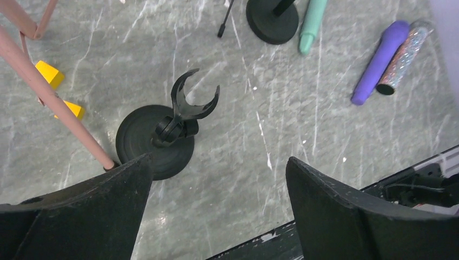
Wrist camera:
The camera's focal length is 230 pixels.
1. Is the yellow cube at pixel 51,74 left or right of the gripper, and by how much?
Left: 8.9 inches
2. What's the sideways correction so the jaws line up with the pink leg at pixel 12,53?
Left: 6.0 inches
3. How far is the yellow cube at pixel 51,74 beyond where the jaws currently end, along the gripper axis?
6.5 inches
